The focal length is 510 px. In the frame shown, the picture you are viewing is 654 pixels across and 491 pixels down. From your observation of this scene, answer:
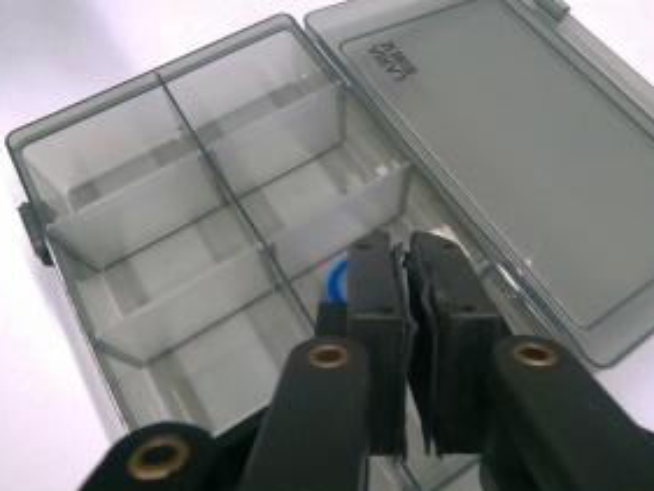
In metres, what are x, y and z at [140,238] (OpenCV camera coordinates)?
(-0.079, -0.003, 0.221)

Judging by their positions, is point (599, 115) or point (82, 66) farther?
point (82, 66)

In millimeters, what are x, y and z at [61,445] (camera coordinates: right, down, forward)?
(-99, 75, 195)

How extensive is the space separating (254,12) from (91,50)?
3.58 inches

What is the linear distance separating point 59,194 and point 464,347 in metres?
0.217

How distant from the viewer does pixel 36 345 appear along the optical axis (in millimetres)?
212

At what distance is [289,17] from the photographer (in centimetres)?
22.5

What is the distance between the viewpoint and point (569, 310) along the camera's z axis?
0.676ft

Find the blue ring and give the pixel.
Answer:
(331, 280)

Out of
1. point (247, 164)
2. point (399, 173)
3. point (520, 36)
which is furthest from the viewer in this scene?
point (520, 36)

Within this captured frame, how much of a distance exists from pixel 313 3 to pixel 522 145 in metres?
0.145

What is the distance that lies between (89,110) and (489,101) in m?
0.186

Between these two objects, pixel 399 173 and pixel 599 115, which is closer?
pixel 399 173

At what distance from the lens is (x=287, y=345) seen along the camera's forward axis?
0.206 metres

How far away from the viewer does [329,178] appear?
23.9 centimetres

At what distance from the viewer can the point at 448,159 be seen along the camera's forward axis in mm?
240

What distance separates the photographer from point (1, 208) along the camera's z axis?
0.791 ft

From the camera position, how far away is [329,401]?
6.1 centimetres
